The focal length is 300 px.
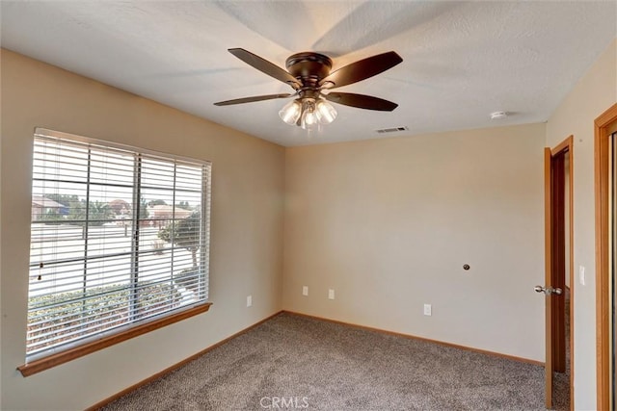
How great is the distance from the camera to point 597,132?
162 cm

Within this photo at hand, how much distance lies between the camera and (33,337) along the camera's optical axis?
73.0 inches

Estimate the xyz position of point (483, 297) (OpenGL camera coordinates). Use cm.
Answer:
(183, -97, -312)

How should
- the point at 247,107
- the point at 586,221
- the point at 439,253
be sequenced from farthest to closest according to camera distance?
1. the point at 439,253
2. the point at 247,107
3. the point at 586,221

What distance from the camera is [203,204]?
3045 mm

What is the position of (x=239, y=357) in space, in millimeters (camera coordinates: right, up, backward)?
(-680, -1502, -2943)

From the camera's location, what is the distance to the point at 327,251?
156 inches

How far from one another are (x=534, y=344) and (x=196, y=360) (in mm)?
3294

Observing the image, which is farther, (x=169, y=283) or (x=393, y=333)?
(x=393, y=333)

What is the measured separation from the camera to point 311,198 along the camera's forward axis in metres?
4.09

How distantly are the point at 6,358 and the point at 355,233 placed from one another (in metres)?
3.17

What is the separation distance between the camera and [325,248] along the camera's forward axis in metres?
3.99

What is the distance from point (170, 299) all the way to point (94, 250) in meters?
0.82

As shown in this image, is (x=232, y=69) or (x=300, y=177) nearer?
(x=232, y=69)

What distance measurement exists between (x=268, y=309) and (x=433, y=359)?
80.3 inches

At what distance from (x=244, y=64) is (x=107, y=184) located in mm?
1370

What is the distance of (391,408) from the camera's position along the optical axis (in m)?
2.23

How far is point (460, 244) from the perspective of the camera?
10.6 ft

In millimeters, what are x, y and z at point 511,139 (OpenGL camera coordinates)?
(2057, 674, -3025)

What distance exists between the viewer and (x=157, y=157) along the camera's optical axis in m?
2.58

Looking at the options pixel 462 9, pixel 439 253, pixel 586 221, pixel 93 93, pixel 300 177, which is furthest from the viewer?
pixel 300 177

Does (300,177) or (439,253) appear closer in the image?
(439,253)

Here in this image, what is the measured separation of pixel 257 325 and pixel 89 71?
307 centimetres
